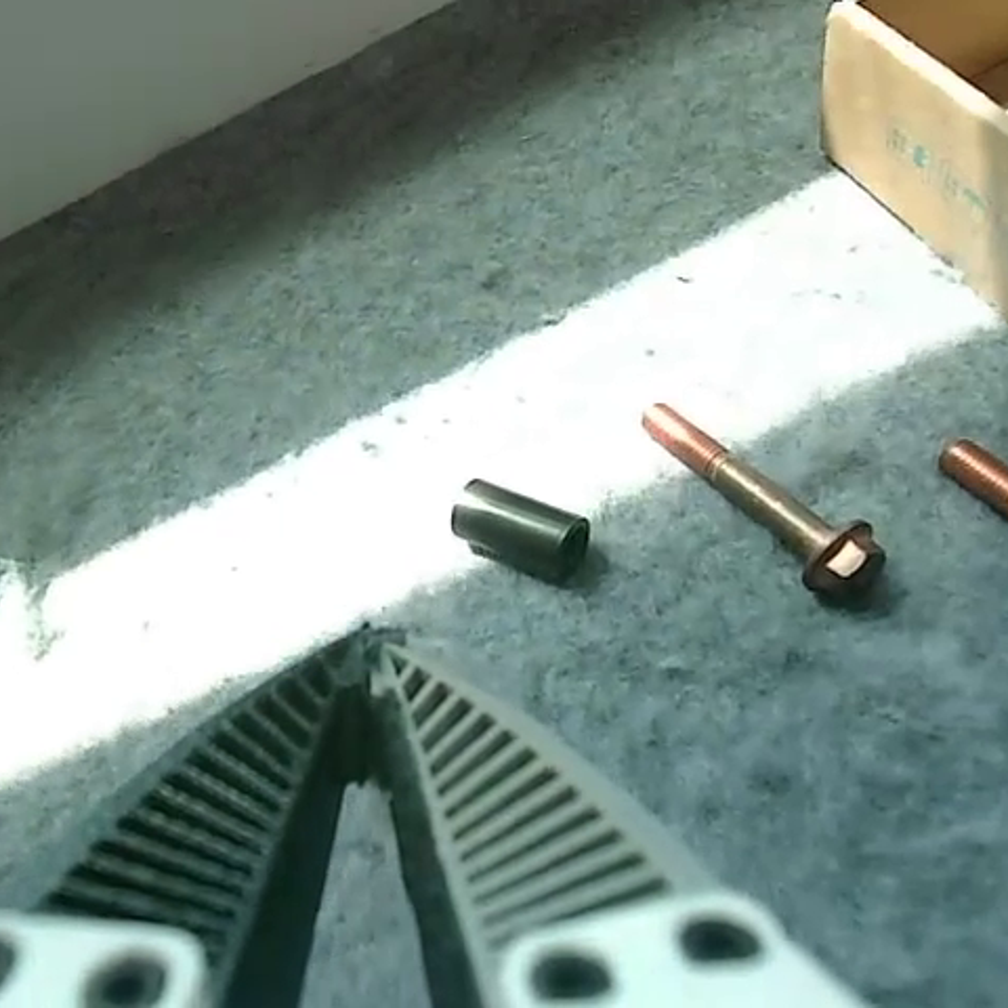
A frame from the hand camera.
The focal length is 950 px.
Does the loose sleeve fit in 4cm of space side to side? Yes.
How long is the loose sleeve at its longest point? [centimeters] Judging from the image, the loose sleeve is about 3.8cm long.
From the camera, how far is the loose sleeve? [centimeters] In this image, the depth of the loose sleeve is roughly 24.9cm.
